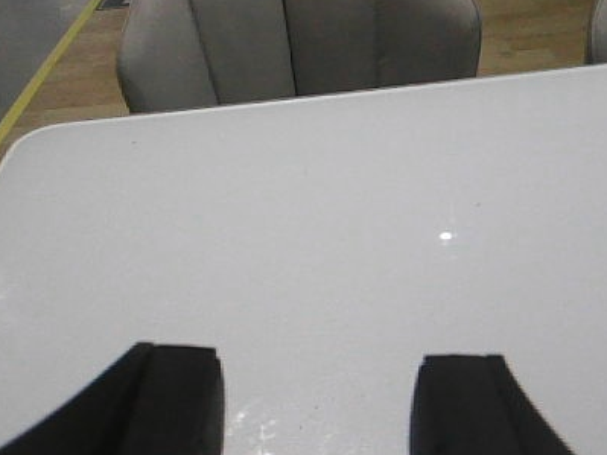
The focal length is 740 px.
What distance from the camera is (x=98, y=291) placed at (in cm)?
60.2

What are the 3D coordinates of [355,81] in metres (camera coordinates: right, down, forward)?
(0.076, -0.213, 1.089)

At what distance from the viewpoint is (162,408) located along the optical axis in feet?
0.325

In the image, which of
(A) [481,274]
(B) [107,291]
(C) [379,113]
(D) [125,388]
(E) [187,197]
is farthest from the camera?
(C) [379,113]

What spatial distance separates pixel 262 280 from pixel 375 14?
22.93 inches

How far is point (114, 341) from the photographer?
1.807 feet

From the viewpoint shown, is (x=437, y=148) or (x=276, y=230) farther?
(x=437, y=148)

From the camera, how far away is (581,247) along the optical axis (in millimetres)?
570

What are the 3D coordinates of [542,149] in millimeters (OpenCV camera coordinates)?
(224, -73, 694)

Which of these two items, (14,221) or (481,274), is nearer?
(481,274)

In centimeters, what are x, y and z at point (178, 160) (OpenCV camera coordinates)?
(-12.6, -6.8, 76.0)

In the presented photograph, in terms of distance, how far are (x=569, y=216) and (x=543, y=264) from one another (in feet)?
0.219

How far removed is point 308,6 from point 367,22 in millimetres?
89

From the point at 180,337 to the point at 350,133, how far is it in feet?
1.027

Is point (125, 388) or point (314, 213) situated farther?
point (314, 213)

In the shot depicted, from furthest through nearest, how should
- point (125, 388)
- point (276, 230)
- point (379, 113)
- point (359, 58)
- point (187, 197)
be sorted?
point (359, 58) > point (379, 113) > point (187, 197) > point (276, 230) > point (125, 388)

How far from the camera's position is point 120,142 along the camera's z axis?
0.809 meters

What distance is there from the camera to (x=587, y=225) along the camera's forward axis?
0.592 meters

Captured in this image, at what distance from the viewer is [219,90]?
1.070 m

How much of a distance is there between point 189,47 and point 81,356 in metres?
0.590

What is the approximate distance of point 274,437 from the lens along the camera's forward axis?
45.9cm

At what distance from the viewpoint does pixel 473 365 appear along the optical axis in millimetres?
109

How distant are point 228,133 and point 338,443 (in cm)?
42.8
